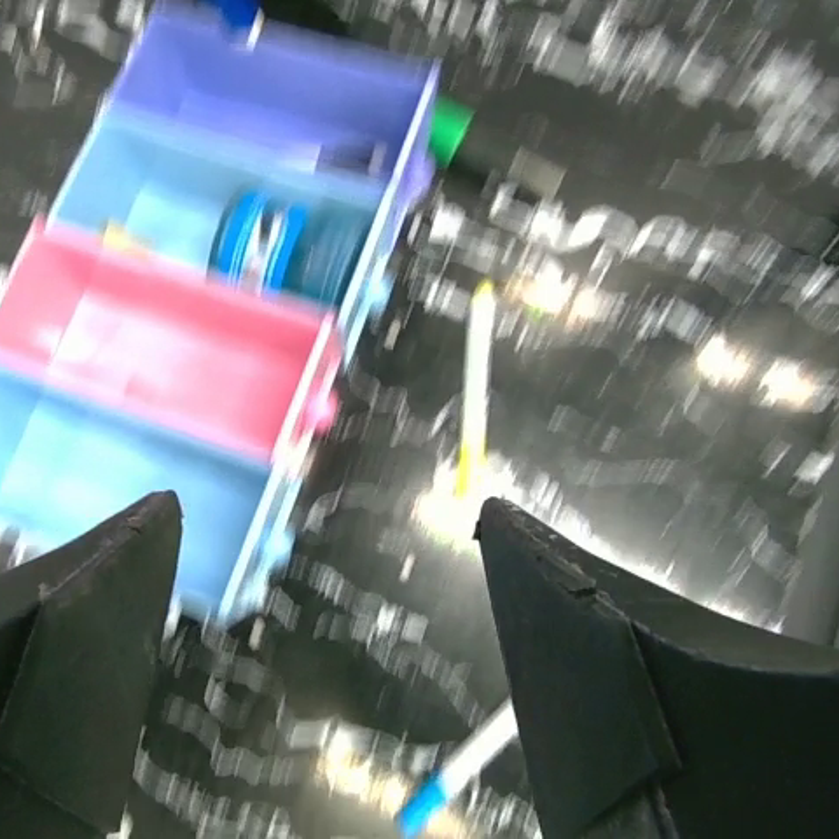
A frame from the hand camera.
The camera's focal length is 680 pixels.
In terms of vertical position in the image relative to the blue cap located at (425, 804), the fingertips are further up.
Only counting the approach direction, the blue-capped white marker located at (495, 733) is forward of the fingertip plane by 0.025 metres.
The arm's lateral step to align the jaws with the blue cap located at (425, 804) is 0.045 metres right.
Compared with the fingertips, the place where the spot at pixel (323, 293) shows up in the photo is higher.
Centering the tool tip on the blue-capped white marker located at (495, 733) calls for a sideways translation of 0.082 metres right.
